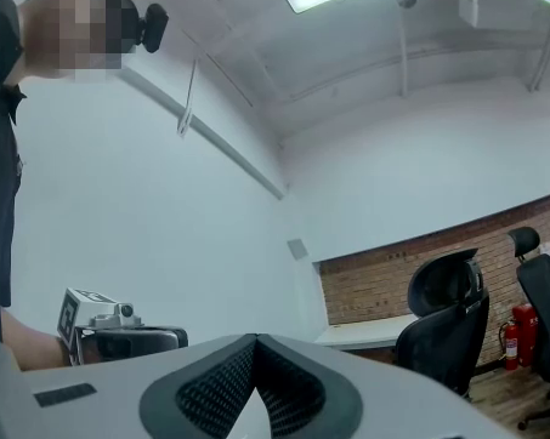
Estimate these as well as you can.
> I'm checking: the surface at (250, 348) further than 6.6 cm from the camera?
yes
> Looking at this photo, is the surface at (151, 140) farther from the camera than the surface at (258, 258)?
no
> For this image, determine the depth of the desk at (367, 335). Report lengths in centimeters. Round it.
114 cm
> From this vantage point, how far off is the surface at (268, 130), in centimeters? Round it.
235 cm
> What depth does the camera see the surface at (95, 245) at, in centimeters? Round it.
43 cm
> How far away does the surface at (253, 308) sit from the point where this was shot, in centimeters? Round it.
104 cm
